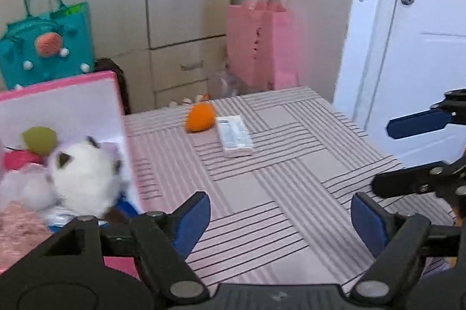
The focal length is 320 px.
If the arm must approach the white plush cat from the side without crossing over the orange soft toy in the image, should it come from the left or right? left
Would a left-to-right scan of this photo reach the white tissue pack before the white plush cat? no
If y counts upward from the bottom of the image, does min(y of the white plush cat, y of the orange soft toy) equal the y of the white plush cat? yes
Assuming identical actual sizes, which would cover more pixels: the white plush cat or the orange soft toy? the white plush cat
